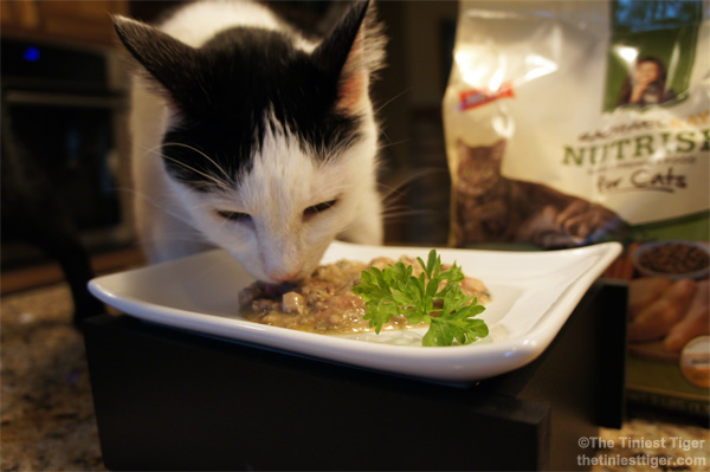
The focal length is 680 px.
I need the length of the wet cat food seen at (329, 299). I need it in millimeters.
100 mm.
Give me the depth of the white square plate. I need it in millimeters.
262 mm.
